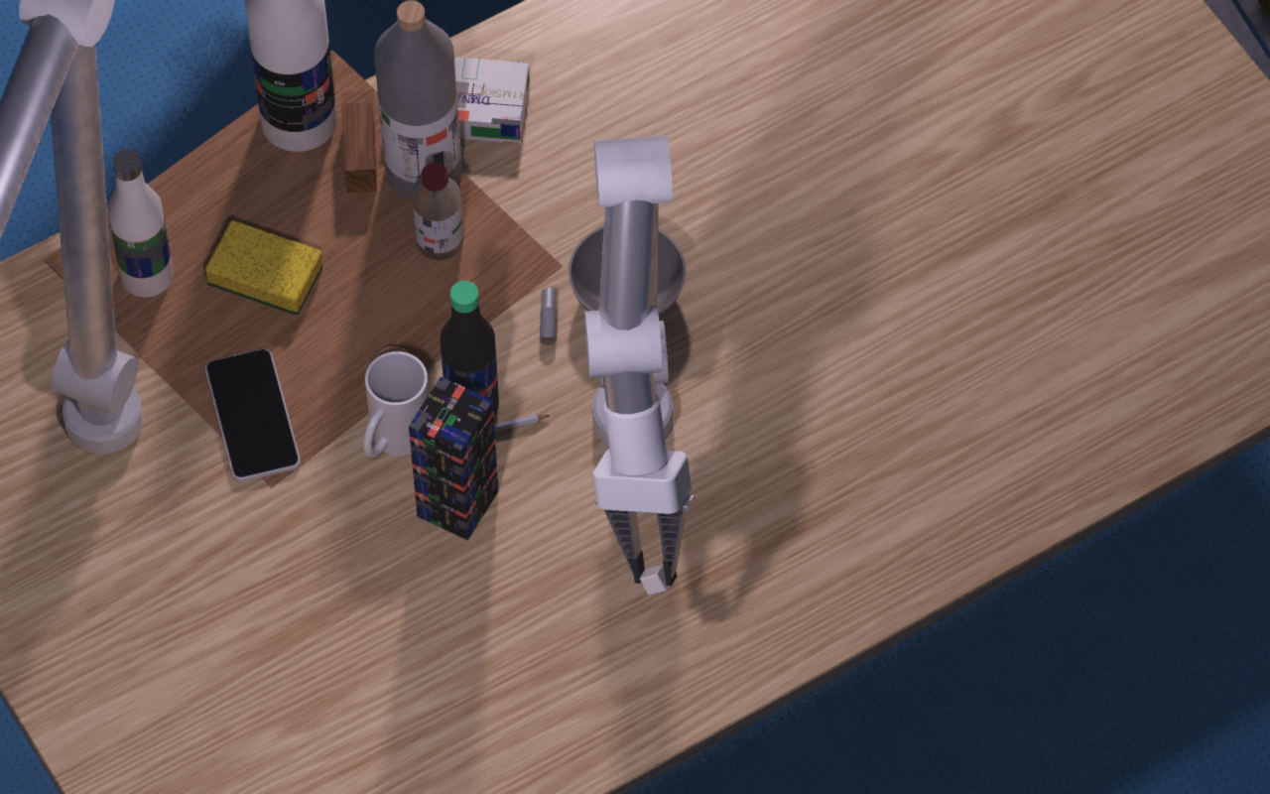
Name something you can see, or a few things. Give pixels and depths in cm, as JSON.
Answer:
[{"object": "mug", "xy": [393, 402], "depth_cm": 513.7}, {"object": "sponge", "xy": [264, 267], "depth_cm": 519.8}]

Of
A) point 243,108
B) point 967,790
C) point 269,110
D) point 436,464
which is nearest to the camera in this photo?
point 436,464

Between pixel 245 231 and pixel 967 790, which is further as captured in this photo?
pixel 967 790

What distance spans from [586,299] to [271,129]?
0.424 m

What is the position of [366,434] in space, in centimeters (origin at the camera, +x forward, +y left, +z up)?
(502.9, 29.1, -4.0)

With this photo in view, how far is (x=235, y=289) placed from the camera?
205.02 inches

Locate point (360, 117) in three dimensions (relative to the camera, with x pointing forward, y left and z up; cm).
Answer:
(528.4, 31.3, 31.8)

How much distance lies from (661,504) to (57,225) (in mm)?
1678

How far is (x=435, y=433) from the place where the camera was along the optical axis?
489.7cm

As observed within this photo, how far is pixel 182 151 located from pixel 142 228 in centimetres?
114.9

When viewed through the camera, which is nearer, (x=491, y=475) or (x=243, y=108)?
(x=491, y=475)

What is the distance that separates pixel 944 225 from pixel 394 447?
26.92 inches

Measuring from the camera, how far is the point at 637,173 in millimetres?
4589

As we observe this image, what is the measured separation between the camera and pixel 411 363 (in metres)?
5.061

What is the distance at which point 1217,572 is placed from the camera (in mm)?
5900

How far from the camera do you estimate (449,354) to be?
501.4 cm

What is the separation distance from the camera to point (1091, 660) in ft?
19.148

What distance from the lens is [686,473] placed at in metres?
4.762
